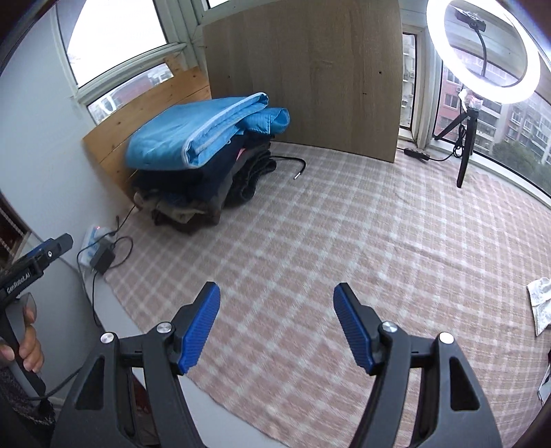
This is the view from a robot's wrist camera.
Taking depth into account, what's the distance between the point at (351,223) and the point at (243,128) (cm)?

24.4 cm

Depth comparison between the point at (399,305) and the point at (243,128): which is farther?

the point at (243,128)

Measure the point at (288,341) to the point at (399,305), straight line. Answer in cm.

15.7 cm

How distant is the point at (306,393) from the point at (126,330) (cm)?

32.3 cm

